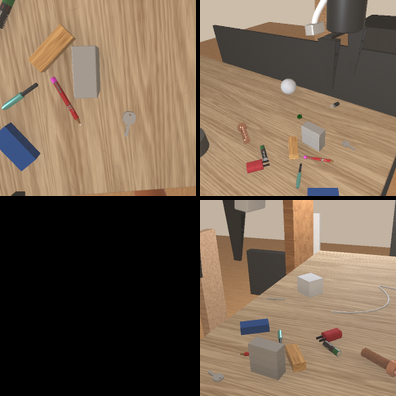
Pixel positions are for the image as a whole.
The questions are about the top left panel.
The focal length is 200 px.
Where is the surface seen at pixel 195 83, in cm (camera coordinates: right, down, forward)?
(15.0, -2.2, 30.8)

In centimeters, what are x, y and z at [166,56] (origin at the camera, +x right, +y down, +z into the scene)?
(10.3, -6.2, 30.3)

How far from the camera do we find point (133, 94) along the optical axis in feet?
1.042

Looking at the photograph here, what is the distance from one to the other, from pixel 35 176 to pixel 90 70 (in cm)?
22.2

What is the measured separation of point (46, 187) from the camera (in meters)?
0.360

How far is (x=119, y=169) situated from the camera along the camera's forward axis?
344 mm

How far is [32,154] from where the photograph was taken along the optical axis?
0.330 meters

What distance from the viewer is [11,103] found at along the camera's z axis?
0.324m

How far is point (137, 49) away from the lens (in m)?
0.304

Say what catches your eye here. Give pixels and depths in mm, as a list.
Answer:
- pencil [65, 99]: 319 mm
- plug [18, 97]: 321 mm
- box [85, 71]: 250 mm
- key [128, 120]: 323 mm
- block [51, 49]: 293 mm

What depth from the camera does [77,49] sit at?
0.245 meters

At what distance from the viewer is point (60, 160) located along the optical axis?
348 mm
